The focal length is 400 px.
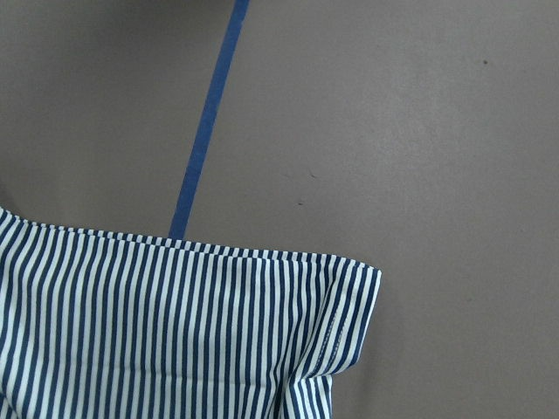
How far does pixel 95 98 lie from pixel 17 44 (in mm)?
70

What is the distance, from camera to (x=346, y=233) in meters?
0.267

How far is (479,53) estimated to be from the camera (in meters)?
0.304

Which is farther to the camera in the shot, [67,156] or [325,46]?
[325,46]

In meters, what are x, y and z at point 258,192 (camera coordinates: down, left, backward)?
(-0.010, 0.015, -0.269)

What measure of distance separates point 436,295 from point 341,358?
8.0 centimetres

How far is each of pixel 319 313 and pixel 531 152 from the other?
7.64 inches

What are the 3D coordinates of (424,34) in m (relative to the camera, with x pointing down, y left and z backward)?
(-0.131, -0.108, -0.304)

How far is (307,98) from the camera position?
0.286 m

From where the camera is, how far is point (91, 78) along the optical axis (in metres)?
0.279

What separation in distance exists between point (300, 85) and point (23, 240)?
0.672ft

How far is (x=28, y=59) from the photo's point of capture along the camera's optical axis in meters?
0.279

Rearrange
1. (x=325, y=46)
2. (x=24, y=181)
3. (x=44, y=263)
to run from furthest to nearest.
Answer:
(x=325, y=46) > (x=24, y=181) > (x=44, y=263)

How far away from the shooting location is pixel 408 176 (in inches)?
10.97

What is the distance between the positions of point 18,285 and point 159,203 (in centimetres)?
9.2

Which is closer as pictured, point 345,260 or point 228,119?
point 345,260

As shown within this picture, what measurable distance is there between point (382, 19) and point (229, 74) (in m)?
0.124

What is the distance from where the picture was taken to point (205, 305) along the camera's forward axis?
0.788 ft

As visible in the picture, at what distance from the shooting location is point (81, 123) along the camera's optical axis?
10.69 inches

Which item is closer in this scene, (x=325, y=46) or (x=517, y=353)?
(x=517, y=353)

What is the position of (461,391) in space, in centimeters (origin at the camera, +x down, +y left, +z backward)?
(11.4, -11.2, -24.9)

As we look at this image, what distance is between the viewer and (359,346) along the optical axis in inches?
9.07

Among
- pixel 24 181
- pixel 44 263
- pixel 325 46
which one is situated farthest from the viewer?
pixel 325 46
